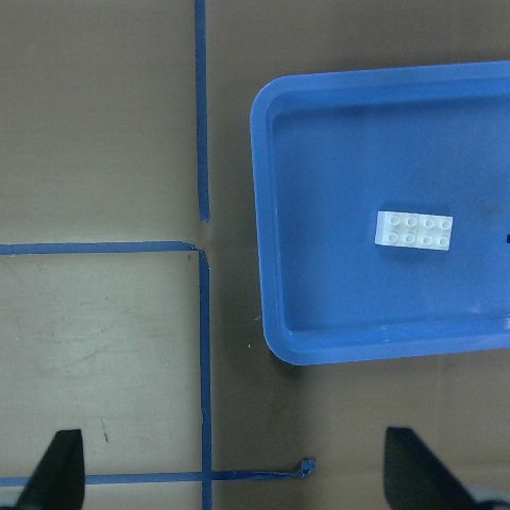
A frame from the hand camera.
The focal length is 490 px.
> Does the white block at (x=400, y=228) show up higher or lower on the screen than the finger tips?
higher
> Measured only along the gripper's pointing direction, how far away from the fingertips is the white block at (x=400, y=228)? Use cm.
roughly 31.4 cm
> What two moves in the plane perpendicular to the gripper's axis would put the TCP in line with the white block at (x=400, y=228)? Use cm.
right by 17.5 cm; up by 4.9 cm
